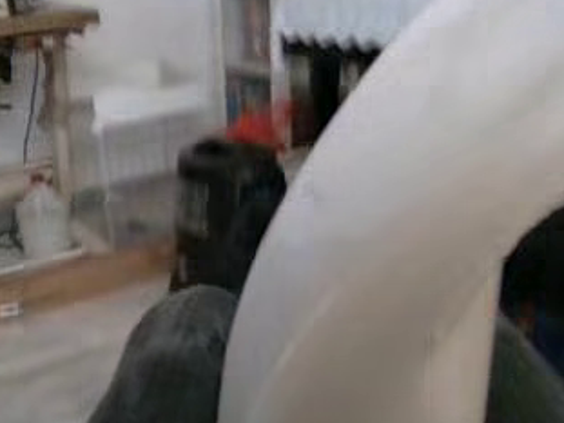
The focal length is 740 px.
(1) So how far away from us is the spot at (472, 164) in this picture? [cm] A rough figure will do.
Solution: 7
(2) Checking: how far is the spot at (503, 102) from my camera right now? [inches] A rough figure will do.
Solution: 3
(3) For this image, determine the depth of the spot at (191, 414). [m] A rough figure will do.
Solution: 0.06
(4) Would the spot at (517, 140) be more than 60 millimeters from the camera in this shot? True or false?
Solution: True
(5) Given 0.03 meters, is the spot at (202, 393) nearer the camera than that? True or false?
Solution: False
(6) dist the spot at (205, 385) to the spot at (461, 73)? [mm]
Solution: 37
